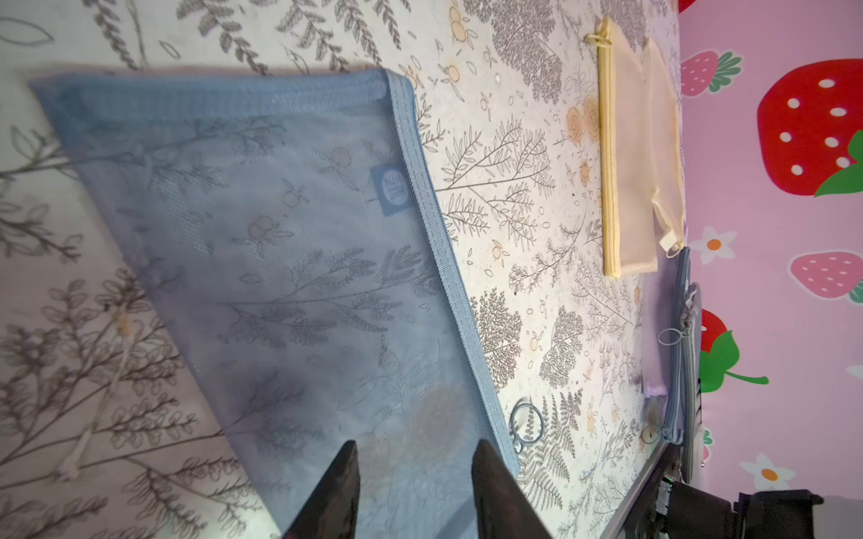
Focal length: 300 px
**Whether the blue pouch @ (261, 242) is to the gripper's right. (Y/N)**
N

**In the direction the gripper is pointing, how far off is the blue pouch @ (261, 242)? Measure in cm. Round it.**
4 cm

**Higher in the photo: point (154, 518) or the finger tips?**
the finger tips

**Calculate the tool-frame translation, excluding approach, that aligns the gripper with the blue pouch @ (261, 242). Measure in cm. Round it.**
left by 6 cm and up by 5 cm

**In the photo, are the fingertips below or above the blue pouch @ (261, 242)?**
below

